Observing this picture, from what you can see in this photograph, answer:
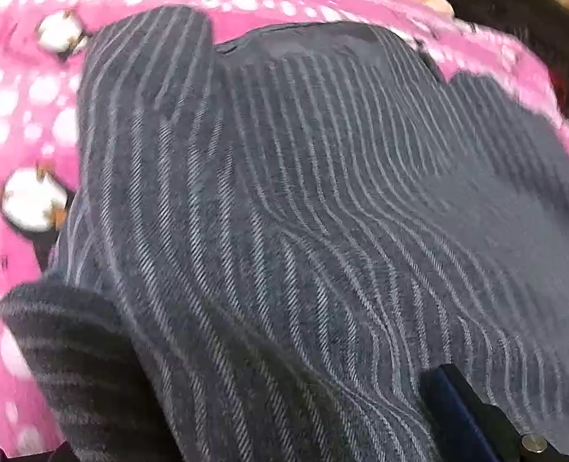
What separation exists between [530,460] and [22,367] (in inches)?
6.07

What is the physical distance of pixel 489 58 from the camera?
0.456m

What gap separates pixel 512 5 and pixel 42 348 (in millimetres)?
1384

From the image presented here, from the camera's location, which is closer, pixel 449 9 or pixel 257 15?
pixel 257 15

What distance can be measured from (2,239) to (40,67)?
12.6 cm

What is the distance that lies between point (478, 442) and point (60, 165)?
0.193 meters

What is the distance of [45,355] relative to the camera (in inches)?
2.43

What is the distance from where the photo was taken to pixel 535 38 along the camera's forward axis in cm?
82.7

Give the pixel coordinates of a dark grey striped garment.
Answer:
[312,222]

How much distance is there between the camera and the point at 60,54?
18.9cm

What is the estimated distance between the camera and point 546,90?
2.047ft

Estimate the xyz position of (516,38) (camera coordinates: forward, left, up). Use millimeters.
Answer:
(893, -729, 662)

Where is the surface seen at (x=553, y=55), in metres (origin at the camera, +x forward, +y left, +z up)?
(0.783, -0.786, 0.567)

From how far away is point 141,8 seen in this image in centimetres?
22.6

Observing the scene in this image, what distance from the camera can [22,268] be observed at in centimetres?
11.9

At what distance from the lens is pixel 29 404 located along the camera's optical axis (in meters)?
0.092
